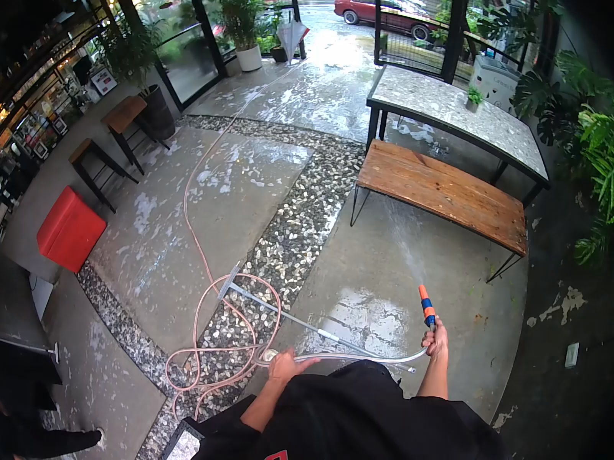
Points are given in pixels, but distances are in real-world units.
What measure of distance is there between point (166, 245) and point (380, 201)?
5.426 feet

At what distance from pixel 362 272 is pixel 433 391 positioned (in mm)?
1075

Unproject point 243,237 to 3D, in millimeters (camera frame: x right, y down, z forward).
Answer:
(-436, 50, 1595)

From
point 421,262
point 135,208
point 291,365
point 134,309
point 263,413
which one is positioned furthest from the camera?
point 135,208

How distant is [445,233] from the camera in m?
1.465

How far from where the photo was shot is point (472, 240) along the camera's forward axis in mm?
1420

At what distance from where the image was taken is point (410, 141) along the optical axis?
78.25 inches

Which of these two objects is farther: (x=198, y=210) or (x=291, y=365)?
(x=198, y=210)

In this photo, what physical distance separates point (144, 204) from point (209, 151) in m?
0.844

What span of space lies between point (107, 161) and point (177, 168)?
0.960 m

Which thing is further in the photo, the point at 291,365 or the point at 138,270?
the point at 138,270

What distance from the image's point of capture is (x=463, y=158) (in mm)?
2013

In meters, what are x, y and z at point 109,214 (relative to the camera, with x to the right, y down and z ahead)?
(-2.092, -0.198, 1.859)

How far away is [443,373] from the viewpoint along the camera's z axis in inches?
15.13

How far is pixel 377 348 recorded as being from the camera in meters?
1.157

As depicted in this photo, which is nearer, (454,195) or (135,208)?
(454,195)

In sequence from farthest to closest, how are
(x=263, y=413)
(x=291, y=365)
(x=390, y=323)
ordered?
(x=390, y=323) > (x=291, y=365) > (x=263, y=413)

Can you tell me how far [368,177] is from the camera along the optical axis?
1.174 meters

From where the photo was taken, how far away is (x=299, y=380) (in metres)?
0.371

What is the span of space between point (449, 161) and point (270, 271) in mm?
2020

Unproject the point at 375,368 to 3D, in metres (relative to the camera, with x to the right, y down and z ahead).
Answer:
(0.145, 0.277, 0.402)

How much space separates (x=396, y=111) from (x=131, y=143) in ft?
8.268

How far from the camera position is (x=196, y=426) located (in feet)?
1.432
